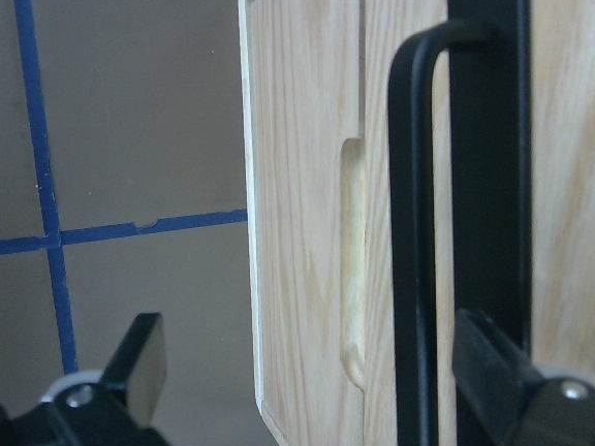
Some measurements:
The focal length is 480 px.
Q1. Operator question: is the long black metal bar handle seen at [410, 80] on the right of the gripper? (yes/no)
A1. yes

